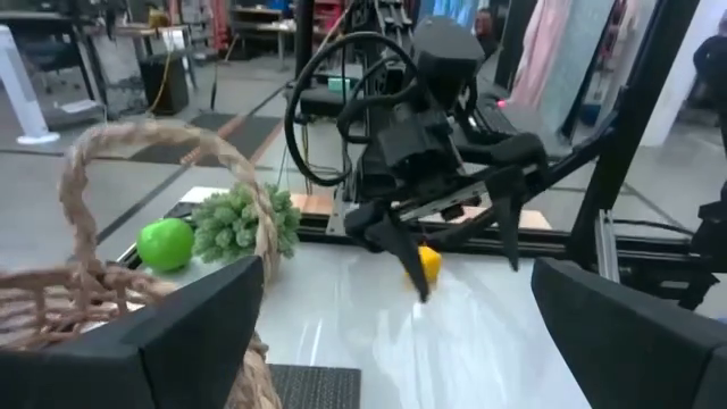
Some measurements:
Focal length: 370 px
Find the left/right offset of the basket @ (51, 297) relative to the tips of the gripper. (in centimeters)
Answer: Should be 23.0 centimeters to the left.
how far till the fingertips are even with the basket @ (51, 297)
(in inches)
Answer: Approximately 4.7 inches.
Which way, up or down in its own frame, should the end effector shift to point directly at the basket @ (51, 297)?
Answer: It's down in the gripper's frame.
